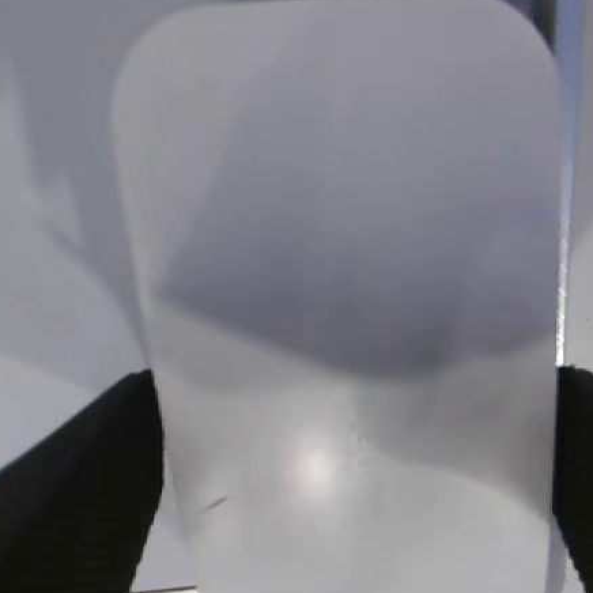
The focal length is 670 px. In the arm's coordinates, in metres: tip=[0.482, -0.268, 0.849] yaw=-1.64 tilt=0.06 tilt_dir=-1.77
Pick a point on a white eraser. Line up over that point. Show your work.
White eraser: at (346, 298)
Going straight down, the gripper lands at: (354, 411)
Offset right in the image ≈ -0.003 m
Offset up in the image ≈ 0.028 m
Image right, in the arm's axes = (cos(yaw), sin(yaw)) = (cos(-1.64), sin(-1.64)) = (-0.069, -0.998)
Image up, in the arm's axes = (-sin(yaw), cos(yaw)) = (0.998, -0.069)
Move = offset right × image right + offset up × image up = -0.003 × (-0.069, -0.998) + 0.028 × (0.998, -0.069) = (0.028, 0.001) m
New position = tip + move = (0.482, -0.268) + (0.028, 0.001) = (0.510, -0.267) m
Distance to move = √(0.028² + 0.001²) = 0.028 m
Already lined up (within 0.02 m)? 0.028 ≥ 0.02, so no
